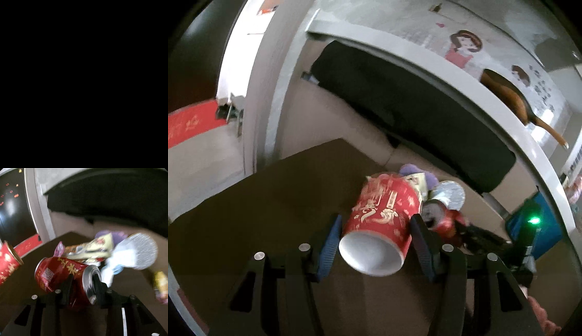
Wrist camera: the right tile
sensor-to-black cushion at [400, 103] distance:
14 in.
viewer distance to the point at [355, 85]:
15 in.
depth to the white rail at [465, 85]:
11 in.
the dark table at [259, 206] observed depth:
7 in.
